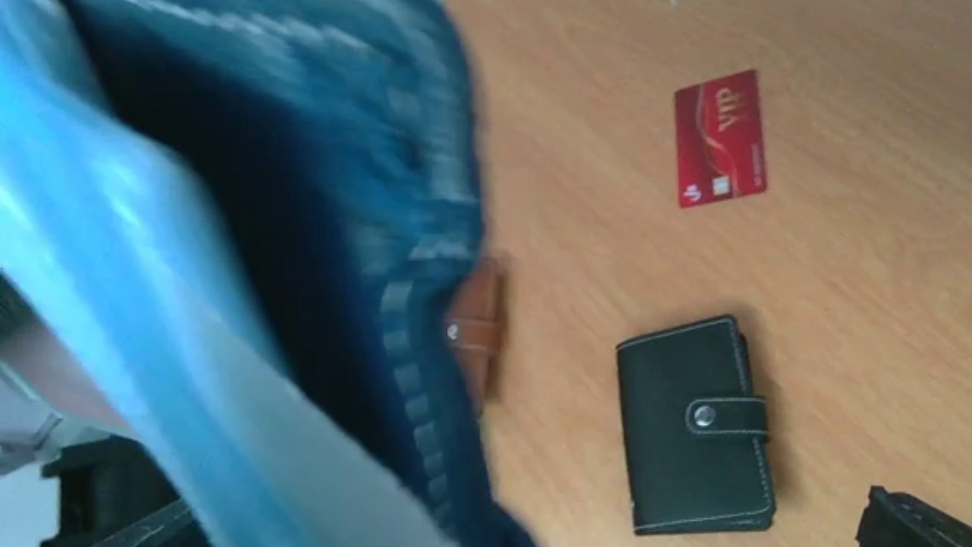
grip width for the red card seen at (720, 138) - 52 mm.
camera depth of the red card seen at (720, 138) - 414 mm.
